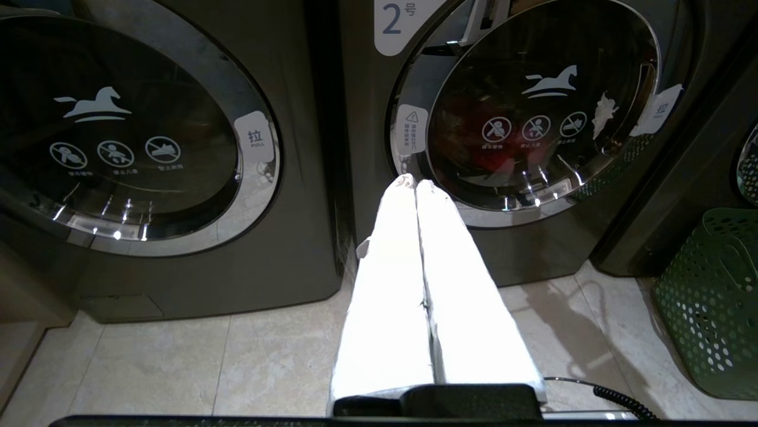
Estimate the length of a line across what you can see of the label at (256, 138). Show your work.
True size ≈ 5.5 cm
Edges: (240, 143), (270, 134)
Apparent size = √((270 - 240)² + (143 - 134)²) = 31 px
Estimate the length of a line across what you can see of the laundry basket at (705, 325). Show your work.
True size ≈ 42.0 cm
Edges: (705, 213), (705, 391)
Apparent size = 391 - 213 = 178 px
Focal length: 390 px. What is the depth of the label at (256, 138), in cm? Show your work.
Distance from the camera = focal length × true size / apparent size = 390 × 5.5 / 31 = 69.2 cm
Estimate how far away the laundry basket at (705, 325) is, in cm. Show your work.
Distance from the camera = focal length × true size / apparent size = 390 × 42.0 / 178 = 92.0 cm
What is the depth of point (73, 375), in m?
0.977
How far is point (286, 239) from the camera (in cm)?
88.3
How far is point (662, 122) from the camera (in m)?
0.742
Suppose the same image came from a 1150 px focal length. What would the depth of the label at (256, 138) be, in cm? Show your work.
Distance from the camera = focal length × true size / apparent size = 1150 × 5.5 / 31 = 204.0 cm
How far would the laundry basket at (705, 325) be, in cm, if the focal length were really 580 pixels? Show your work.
Distance from the camera = focal length × true size / apparent size = 580 × 42.0 / 178 = 136.9 cm
